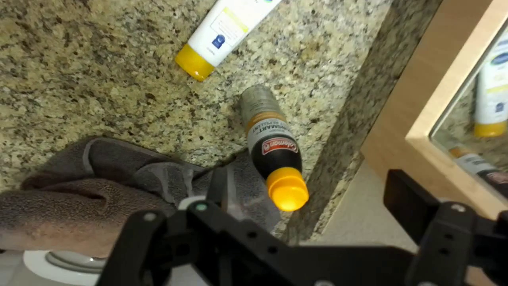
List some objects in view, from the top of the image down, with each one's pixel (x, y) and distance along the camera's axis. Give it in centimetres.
1. white lotion tube: [228, 22]; 32.0 cm
2. insect repellent bottle: [274, 152]; 26.7 cm
3. gray towel: [80, 200]; 34.7 cm

